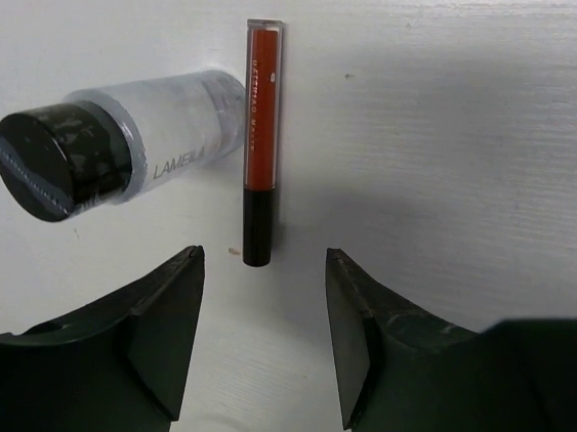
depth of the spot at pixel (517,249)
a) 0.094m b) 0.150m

b)

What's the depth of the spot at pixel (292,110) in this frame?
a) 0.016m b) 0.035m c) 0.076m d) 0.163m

d)

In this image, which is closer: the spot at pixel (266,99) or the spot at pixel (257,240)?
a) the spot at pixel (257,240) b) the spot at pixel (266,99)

b)

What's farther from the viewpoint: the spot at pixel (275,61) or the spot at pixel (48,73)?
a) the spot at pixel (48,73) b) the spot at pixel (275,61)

a)

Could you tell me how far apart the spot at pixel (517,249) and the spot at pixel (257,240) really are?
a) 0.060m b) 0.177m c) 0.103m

c)

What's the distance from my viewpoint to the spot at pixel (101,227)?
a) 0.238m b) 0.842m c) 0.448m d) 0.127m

a)

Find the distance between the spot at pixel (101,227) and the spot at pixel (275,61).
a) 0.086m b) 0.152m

b)

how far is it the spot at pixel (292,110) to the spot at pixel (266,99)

0.012m.

